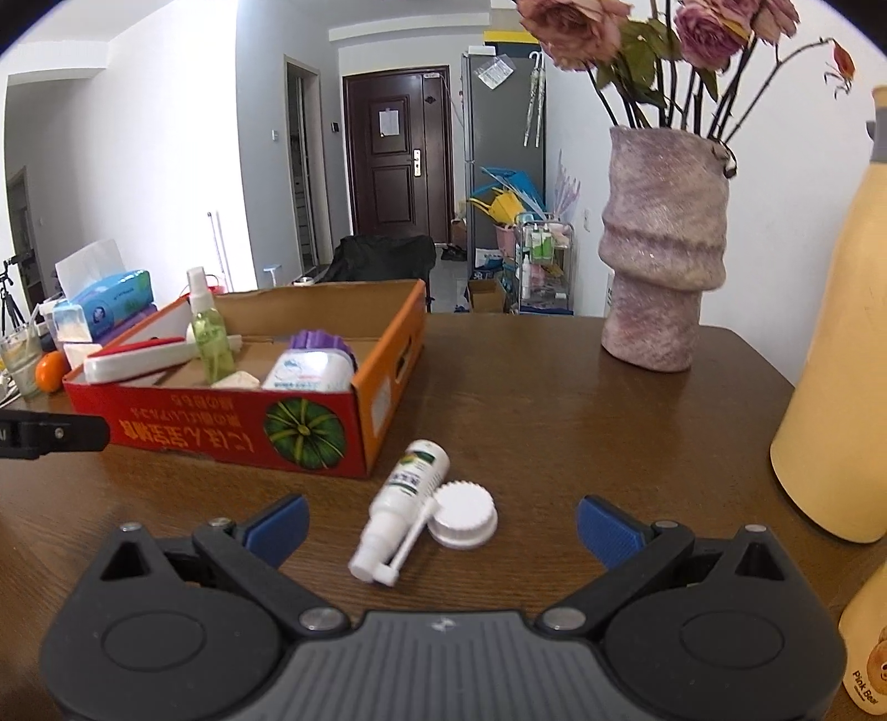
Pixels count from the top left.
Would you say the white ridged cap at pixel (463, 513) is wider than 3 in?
no
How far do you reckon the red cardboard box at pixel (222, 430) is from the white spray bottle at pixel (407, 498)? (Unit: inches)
Straight-line distance, the red cardboard box at pixel (222, 430) to the white spray bottle at pixel (407, 498): 5.8 in.
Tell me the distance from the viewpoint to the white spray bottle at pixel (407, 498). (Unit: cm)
The distance between the lens and the white spray bottle at pixel (407, 498) is 22.1 cm.
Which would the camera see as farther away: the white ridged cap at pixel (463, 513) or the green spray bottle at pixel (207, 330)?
Between the green spray bottle at pixel (207, 330) and the white ridged cap at pixel (463, 513), the one that lies farther from the camera is the green spray bottle.
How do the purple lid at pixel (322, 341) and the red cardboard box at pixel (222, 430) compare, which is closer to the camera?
The purple lid at pixel (322, 341) and the red cardboard box at pixel (222, 430) differ in depth, and the closer of them is the red cardboard box.
